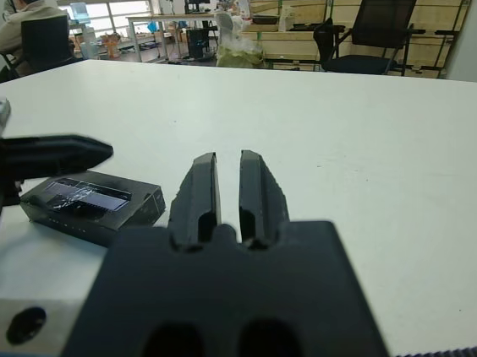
Distance of the box located at (88, 205) from the lens, in millimetres? Close to 207 mm.
If you measured the box located at (88, 205) with a tape, what would you get along its longest side, in millimetres? Looks like 118 mm.
